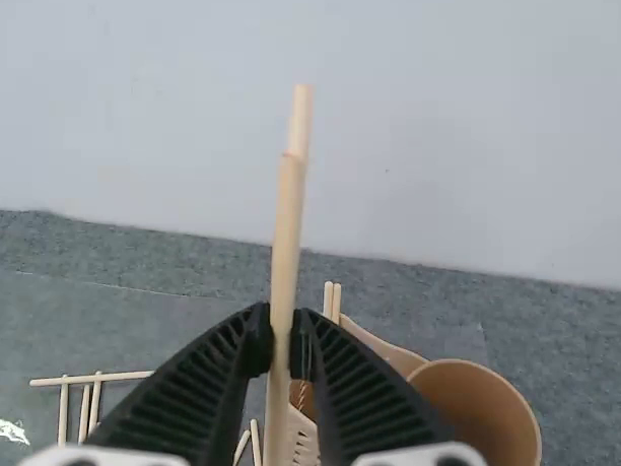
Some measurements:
camera proximity the paper cup at [482, 409] vs the surface at [473, 113] ... The paper cup at [482, 409].
estimated depth of the surface at [277, 334] ... 12.5 centimetres.
depth of the surface at [584, 387] ... 46.3 centimetres.
which nearer the surface at [58, 242] vs the surface at [506, 1] ... The surface at [506, 1].
